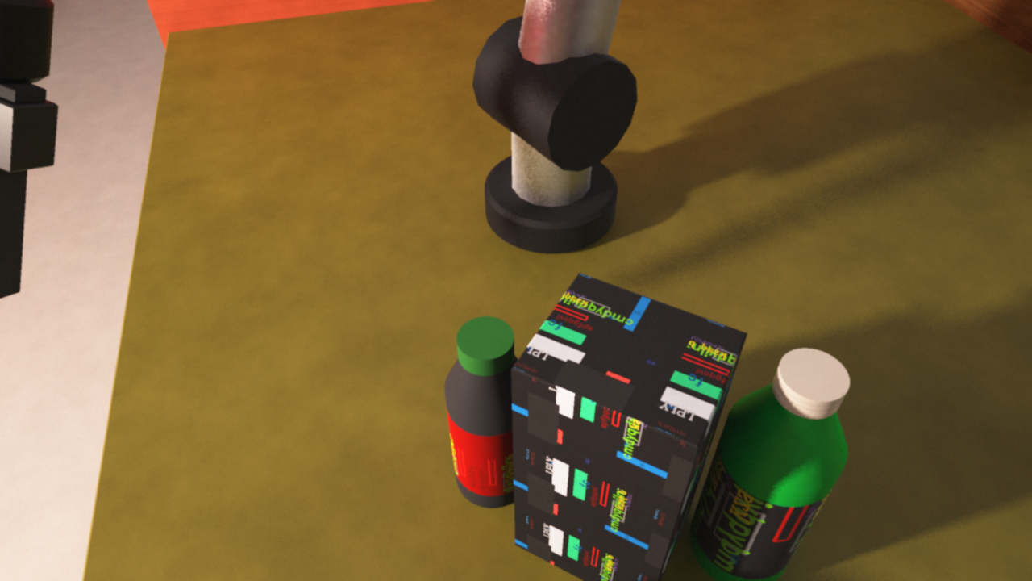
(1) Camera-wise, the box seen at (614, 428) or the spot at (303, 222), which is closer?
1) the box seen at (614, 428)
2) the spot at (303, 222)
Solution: 1) the box seen at (614, 428)
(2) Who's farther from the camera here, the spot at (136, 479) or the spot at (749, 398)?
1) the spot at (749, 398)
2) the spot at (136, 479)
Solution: 2) the spot at (136, 479)
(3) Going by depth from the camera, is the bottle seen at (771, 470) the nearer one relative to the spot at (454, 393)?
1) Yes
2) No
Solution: 1) Yes
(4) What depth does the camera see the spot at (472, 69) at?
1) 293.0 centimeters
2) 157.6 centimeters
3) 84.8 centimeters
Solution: 3) 84.8 centimeters
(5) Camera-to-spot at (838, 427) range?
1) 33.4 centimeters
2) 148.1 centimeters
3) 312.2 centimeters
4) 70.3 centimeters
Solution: 1) 33.4 centimeters
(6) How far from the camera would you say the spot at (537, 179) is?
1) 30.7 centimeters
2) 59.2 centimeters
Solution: 2) 59.2 centimeters
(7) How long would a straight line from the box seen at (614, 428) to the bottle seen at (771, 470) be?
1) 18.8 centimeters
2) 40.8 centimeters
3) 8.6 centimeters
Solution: 3) 8.6 centimeters
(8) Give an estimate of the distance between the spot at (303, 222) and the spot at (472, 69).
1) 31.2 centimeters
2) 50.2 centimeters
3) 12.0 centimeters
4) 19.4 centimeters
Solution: 1) 31.2 centimeters
